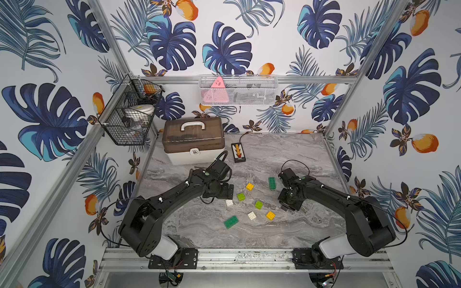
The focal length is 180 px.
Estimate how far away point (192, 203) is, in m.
0.927
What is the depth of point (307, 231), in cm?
83.5
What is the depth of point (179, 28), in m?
0.780
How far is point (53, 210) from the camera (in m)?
0.513
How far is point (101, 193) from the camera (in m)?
0.762
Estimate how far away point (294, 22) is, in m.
0.769
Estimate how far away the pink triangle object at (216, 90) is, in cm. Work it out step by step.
Real size ~ 12.7 cm
Edges: (216, 77), (216, 103)
Size in the image = 103 - 77 = 26 px
Distance from the camera = focal length * real size / size in the image = 180 * 12.7 / 26 = 87.9 cm
